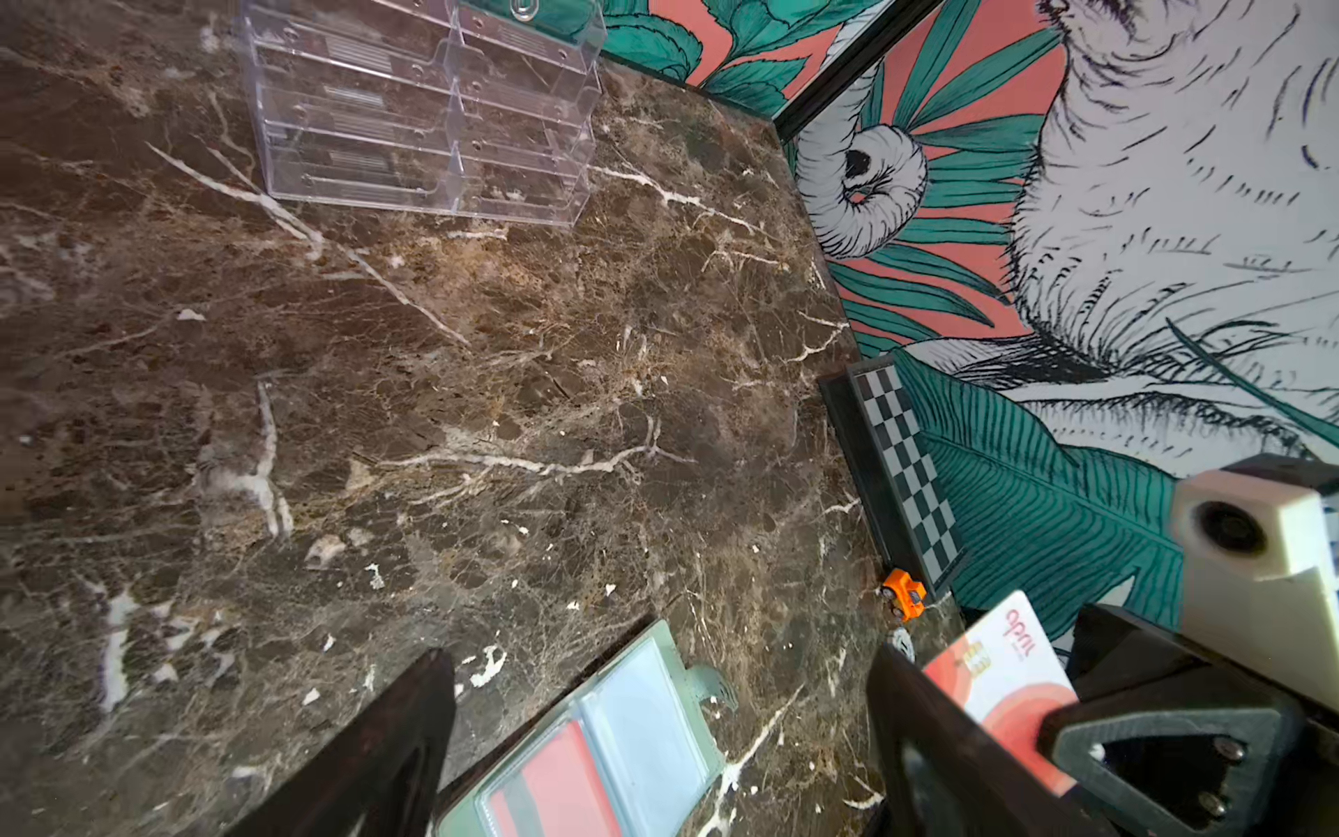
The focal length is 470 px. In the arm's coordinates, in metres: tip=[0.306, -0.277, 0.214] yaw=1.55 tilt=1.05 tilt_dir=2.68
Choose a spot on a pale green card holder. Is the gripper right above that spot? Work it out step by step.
Pale green card holder: pixel (653, 724)
Going straight down, the gripper lands at: (415, 657)
Error right in the picture ~ 0.145 m
Error up in the picture ~ -0.039 m
Picture right, in the arm's axes = (cos(yaw), sin(yaw)) = (cos(1.55), sin(1.55)) = (0.021, 1.000)
Picture up, in the arm's axes = (-sin(yaw), cos(yaw)) = (-1.000, 0.021)
Move = error right * picture right + error up * picture up = 0.145 * (0.021, 1.000) + (-0.039) * (-1.000, 0.021) = (0.042, 0.144) m
Goal = tip + move = (0.306, -0.277) + (0.042, 0.144) = (0.348, -0.133) m
Length of the move = sqrt(0.042**2 + 0.144**2) = 0.150 m
Lined up (within 0.02 m)? 0.150 >= 0.02, so no
